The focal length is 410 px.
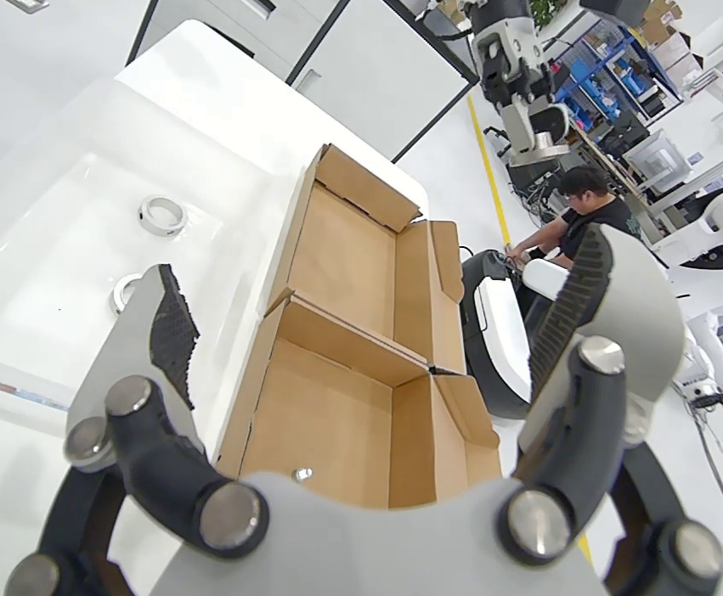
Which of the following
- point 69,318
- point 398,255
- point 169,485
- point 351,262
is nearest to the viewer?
point 169,485

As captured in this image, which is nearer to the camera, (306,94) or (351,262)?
(351,262)

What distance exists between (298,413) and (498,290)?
1462 mm

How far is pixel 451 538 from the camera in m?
0.06

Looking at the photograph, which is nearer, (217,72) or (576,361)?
(576,361)

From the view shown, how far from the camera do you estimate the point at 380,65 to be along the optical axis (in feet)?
3.21

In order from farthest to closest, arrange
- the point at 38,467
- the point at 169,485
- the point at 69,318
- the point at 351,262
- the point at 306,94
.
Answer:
the point at 306,94, the point at 351,262, the point at 69,318, the point at 38,467, the point at 169,485

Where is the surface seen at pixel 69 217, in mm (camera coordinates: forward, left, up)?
(410, 287, 79)

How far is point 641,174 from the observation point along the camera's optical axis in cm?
403.4

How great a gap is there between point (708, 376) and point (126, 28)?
236.8cm

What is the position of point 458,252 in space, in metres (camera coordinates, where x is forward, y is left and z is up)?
(0.820, -0.188, 0.091)

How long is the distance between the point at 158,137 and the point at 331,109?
2.137 feet

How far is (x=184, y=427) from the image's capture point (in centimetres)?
8.6

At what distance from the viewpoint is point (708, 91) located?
463.2cm

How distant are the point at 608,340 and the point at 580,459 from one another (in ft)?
0.08

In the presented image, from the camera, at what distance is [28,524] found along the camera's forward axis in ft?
0.98

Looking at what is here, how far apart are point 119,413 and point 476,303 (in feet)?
5.66

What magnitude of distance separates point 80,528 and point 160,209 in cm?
46.5

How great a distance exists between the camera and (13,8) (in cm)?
130.2

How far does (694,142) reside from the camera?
4.53m

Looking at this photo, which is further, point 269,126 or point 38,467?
point 269,126

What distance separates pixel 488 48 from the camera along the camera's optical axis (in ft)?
1.16

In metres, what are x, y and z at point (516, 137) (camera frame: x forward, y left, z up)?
(0.366, -0.145, 0.153)
